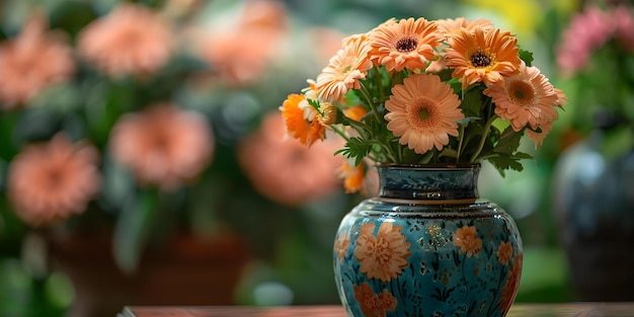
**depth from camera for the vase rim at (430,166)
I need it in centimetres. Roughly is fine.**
135 cm

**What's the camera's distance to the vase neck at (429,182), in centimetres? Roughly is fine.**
135 cm

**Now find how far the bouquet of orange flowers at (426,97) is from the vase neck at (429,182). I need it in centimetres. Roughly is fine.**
8 cm

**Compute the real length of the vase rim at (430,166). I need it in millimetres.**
94 mm

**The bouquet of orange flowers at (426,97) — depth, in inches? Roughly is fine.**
52 in

